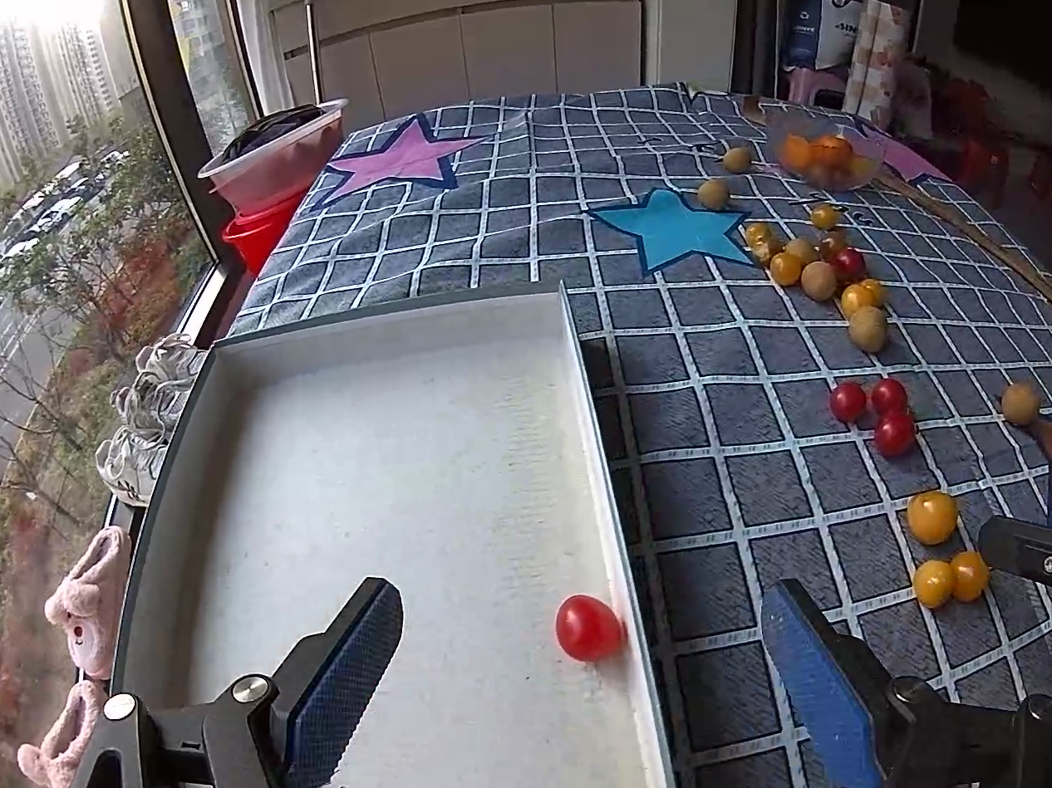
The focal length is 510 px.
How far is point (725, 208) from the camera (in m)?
0.38
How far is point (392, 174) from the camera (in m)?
0.44
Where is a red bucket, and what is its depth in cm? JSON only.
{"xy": [253, 234], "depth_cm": 91.8}
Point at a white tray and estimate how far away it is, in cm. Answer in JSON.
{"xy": [415, 443], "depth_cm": 23.4}
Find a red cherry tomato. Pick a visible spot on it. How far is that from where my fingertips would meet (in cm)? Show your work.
Where the fingertips would meet: pixel (580, 577), depth ≈ 13.1 cm
Red cherry tomato: pixel (591, 631), depth ≈ 16.3 cm
Forward = object depth − fingertip depth = 16.3 − 13.1 = 3.2 cm
Right of the fingertips ≈ 0.4 cm
Down from the fingertips ≈ 2.7 cm
Distance = √(forward² + right² + down²) = √(3.2² + 0.4² + 2.7²) = 4.2 cm
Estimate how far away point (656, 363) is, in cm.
26.6
